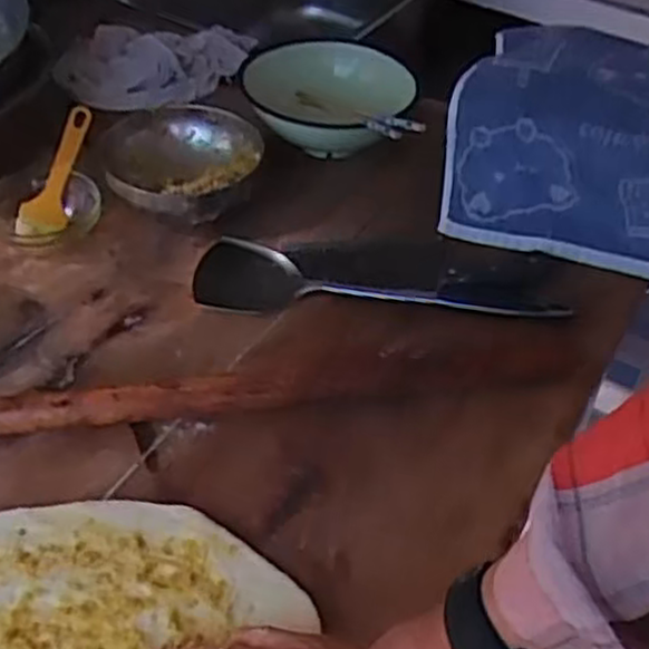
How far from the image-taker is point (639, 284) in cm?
80.2

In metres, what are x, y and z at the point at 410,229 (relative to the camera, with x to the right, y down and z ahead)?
(0.087, -0.094, 0.839)

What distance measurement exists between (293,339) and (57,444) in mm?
200

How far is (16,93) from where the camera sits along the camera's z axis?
2.739ft

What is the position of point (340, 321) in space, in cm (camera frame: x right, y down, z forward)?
(1.5, -0.2, 73.8)

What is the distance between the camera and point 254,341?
0.726 meters

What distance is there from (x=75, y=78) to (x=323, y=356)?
0.479 meters

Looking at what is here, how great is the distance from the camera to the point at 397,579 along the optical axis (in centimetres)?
59.3

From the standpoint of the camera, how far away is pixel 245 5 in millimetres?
1480

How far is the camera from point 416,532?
610 millimetres

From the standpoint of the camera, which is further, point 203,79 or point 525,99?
point 203,79

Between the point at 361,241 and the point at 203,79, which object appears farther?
the point at 203,79

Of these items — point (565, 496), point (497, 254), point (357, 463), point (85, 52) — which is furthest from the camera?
point (85, 52)

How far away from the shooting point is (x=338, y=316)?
741 mm

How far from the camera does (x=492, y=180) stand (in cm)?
82.5

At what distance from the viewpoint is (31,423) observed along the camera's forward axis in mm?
643

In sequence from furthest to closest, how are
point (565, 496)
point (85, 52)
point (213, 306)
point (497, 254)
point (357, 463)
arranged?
point (85, 52), point (497, 254), point (213, 306), point (357, 463), point (565, 496)

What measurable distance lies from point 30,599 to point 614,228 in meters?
0.587

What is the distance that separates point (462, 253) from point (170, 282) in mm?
275

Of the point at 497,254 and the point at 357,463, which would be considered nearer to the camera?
the point at 357,463

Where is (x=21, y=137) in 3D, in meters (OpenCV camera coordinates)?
(-0.299, -0.186, 0.870)

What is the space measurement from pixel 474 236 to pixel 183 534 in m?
0.419

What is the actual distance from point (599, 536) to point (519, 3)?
1180 millimetres
